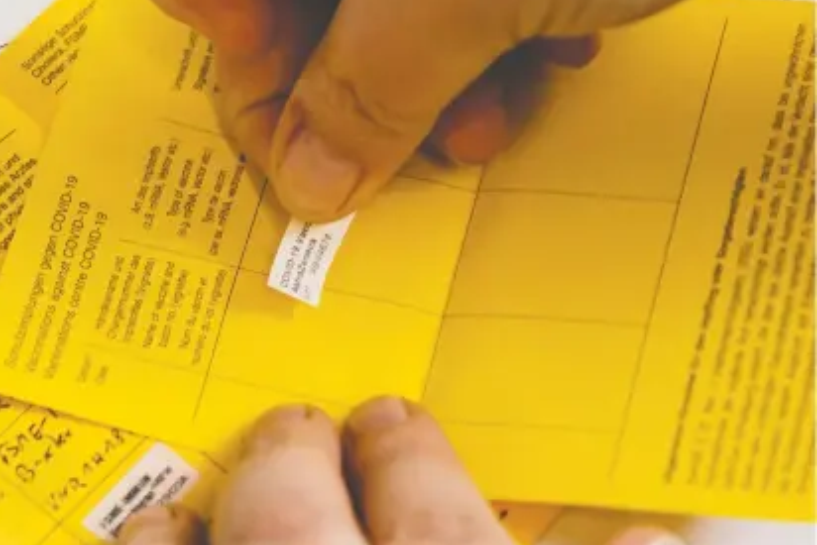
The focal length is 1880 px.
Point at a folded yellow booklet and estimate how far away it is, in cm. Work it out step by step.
Pixel: (451, 272)
Opposite edges: (10, 260), (808, 278)
Size in the image = √((808 − 10)² + (278 − 260)²) = 798 px
Real size ≈ 17.0 cm
Distance = focal length × real size ÷ size in the image = 1880 × 17.0 ÷ 798 = 40.1 cm
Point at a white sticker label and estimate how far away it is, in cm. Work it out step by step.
Pixel: (141, 490)
Opposite edges: (90, 530), (183, 460)
Size in the image = √((183 − 90)² + (530 − 460)²) = 116 px
Real size ≈ 2.5 cm
Distance = focal length × real size ÷ size in the image = 1880 × 2.5 ÷ 116 = 40.5 cm
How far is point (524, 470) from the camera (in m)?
0.392
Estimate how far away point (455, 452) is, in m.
0.392
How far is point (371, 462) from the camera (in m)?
0.386
